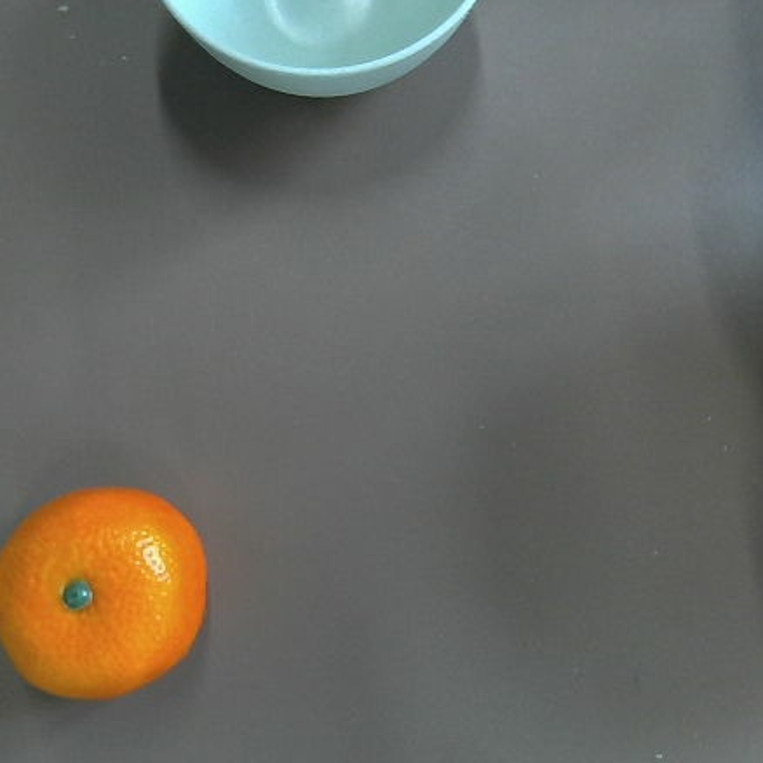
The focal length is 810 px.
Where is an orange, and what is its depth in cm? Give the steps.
Pixel: (98, 575)
Edges: (97, 488), (97, 697)
Size in the image = 697 − 488 = 209 px
Real size ≈ 6.7 cm
Distance from the camera = focal length × real size / size in the image = 810 × 6.7 / 209 = 26.0 cm
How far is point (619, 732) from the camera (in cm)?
30.1
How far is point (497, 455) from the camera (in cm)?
31.8
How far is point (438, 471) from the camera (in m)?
0.317
